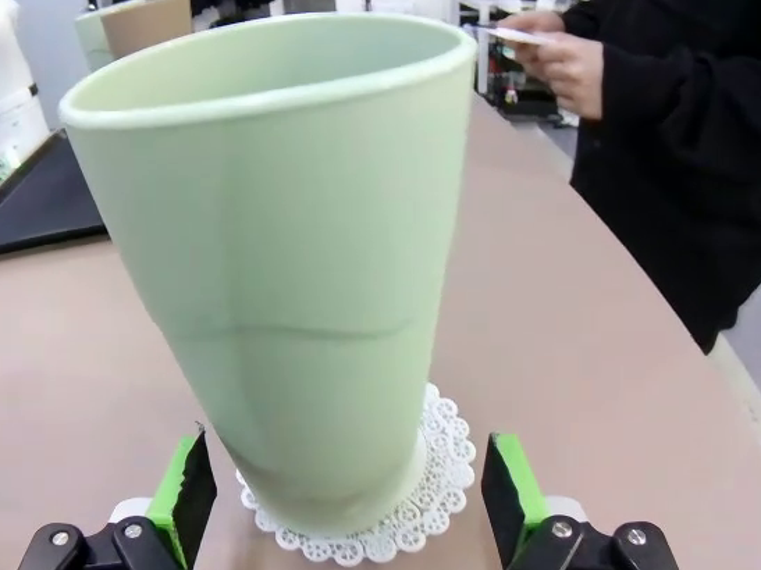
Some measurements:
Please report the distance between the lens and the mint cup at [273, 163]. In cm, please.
Estimated at 7 centimetres.
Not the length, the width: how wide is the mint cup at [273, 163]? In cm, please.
Just about 7 centimetres.
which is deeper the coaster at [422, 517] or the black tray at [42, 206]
the black tray
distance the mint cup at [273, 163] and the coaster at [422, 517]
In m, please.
About 0.15 metres, straight-line.
